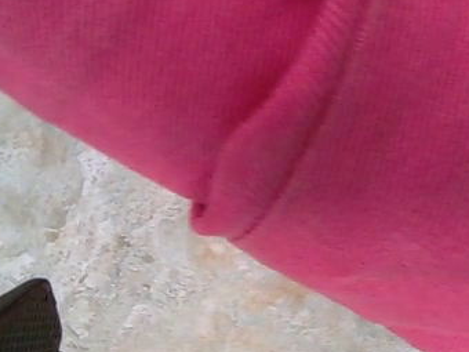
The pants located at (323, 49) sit 4.7 cm from the gripper's fingertips.
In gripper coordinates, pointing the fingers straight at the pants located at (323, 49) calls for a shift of 0.1 cm right and 3.9 cm up.
